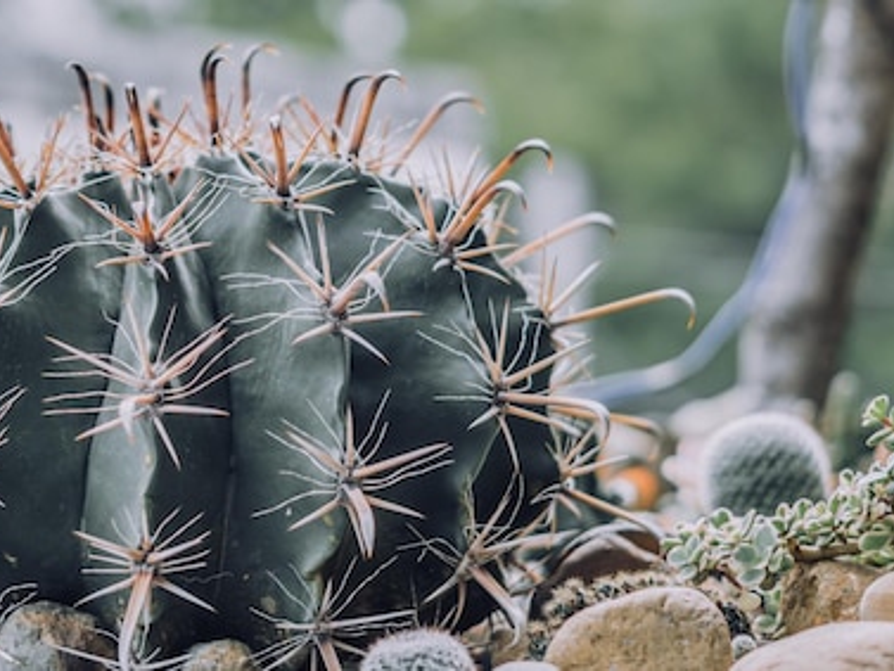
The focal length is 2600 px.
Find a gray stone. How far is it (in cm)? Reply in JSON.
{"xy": [824, 593], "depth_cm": 71.3}
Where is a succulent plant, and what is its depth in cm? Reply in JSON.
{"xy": [764, 463], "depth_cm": 83.3}
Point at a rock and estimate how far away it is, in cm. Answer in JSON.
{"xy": [601, 558], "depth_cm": 78.3}
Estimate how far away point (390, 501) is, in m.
0.684
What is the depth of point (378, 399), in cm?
68.3
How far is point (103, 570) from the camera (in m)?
0.669
